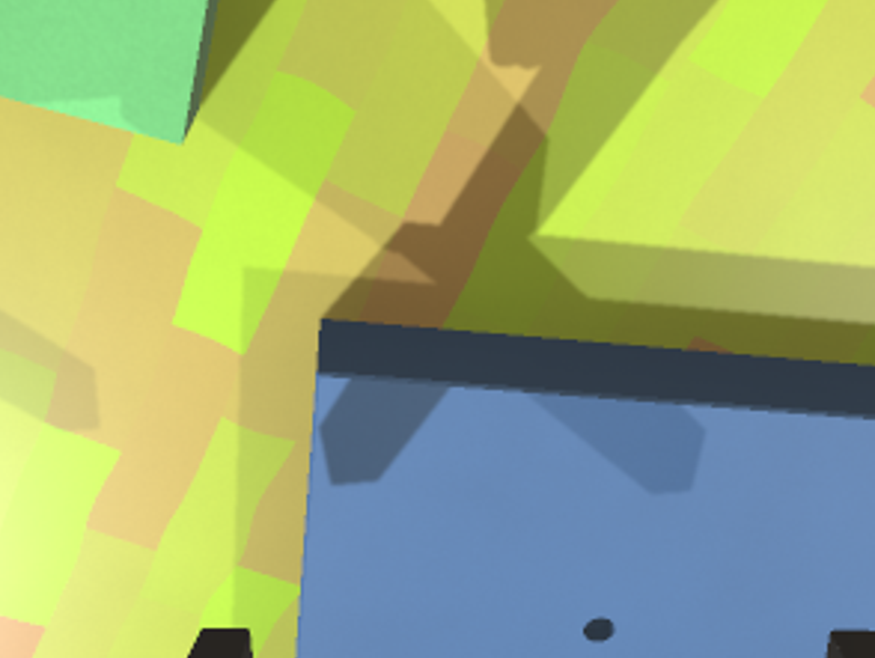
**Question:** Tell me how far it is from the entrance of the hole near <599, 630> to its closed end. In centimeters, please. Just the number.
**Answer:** 0.3

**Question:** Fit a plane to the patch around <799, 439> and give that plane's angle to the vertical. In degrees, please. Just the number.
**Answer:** 90

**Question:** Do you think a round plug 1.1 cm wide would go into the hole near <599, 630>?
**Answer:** No

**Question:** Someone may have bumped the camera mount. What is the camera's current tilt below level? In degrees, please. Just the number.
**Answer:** 64

